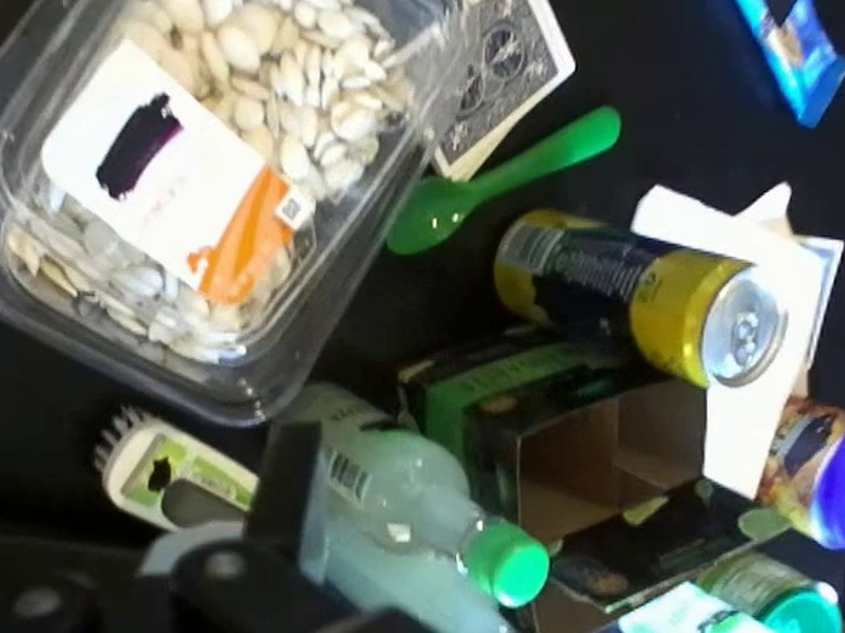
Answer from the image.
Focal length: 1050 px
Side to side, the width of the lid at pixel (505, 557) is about 3.1 centimeters.
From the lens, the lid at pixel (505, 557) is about 38.4 centimeters away.
